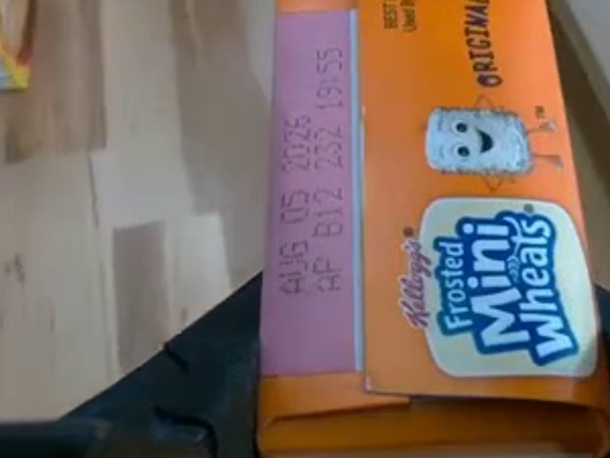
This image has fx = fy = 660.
Prompt: For the pink side panel located at (301,320) and point (76,64), which is farther from the camera?
Response: Point (76,64).

Prompt: I want to know how far point (584,23) is from the camera. (Unit: mm)
Response: ~270 mm.

Prompt: From where this photo was taken, how far away is point (43,66), in mm?
Response: ~316 mm.

Prompt: Is point (582,357) in front of point (224,82), as seen from the camera? Reply YES or NO.
Response: YES.

Prompt: Please tell me whether point (133,45) or point (253,361) is farther from the camera.
Response: Point (133,45).

Prompt: What distance separates point (253,361) from the pink side panel located at (301,320), in mm?
Response: ~8 mm.

